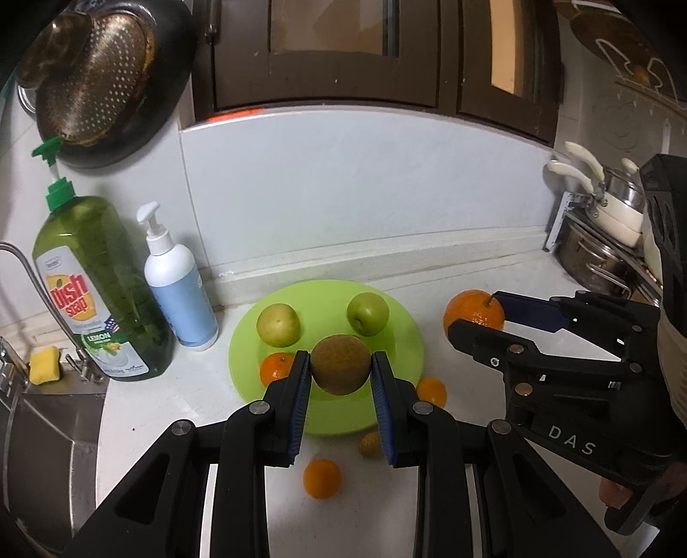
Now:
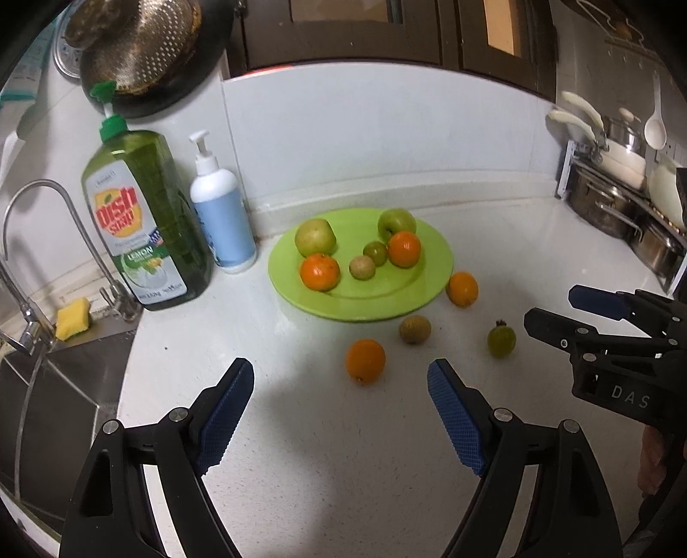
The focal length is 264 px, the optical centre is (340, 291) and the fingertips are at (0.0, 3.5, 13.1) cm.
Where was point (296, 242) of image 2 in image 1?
[258, 331]
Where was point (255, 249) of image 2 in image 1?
[217, 325]
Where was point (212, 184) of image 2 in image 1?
[166, 265]
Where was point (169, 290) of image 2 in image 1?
[131, 369]
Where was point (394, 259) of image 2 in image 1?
[361, 353]
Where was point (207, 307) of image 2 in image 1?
[170, 387]
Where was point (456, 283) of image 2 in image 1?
[425, 389]
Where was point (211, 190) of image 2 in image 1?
[165, 272]
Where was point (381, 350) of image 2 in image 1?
[338, 471]
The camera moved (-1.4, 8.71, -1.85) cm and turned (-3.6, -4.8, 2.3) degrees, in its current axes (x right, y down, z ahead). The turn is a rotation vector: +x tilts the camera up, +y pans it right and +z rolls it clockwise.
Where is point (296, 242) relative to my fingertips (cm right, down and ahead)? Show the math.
In image 1: (258, 331)
Lens distortion: small
With the camera's turn undone = (258, 331) rotated by (3.6, 4.8, -2.3) degrees = (284, 316)
Disparity in y = 316 − 242 = 74 px
Pixels from centre = 316 − 291 = 25 px
Depth = (focal length × move down − pixels from centre × move ahead) / disparity = (264 × 8.71 − 25 × (-1.85)) / 74 = (2299.44 − (-46.25)) / 74 = 2345.69 / 74 = 31.7 cm
Right of the camera = (x − centre x) × depth / focal length = (296 − 340) × 31.7 / 264 = -5.3 cm
Down from the camera = (y − centre y) × depth / focal length = (242 − 291) × 31.7 / 264 = -5.9 cm
Offset = (right, down, depth) − fingertips = (-5.3, -5.9, 31.7) − (0.0, 3.5, 13.1) = (-5.3, -9.4, 18.6) cm
Between the fingers? no
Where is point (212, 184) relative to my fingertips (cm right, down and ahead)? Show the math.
In image 1: (166, 265)
Lens distortion: too large to triangulate
Depth ≈ 25.1 cm
Right of the camera ≈ -14.2 cm
Down from the camera ≈ -11.9 cm
Offset = (right, down, depth) − fingertips = (-14.2, -11.9, 25.1) − (0.0, 3.5, 13.1) = (-14.2, -15.4, 12.0) cm
Between the fingers? no
